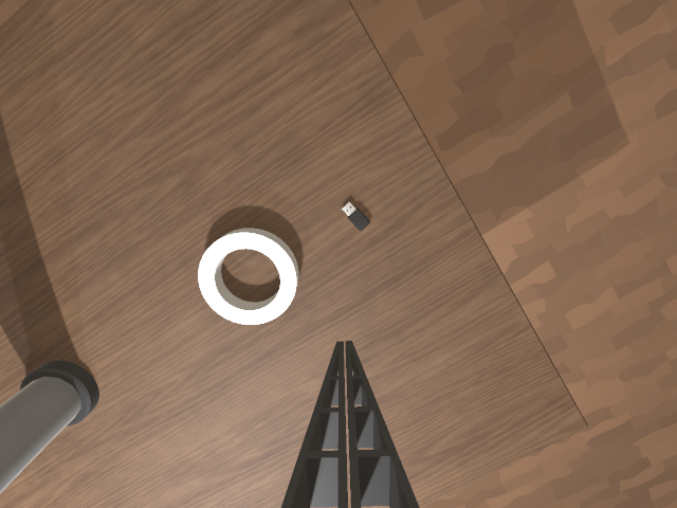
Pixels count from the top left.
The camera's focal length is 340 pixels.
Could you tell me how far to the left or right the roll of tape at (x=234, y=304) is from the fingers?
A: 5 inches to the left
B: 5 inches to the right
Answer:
A
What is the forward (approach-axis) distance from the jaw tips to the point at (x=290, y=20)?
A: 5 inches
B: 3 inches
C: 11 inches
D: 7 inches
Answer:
C
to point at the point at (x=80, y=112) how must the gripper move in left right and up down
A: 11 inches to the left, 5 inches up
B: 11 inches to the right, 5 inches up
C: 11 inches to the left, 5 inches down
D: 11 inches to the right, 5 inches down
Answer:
A
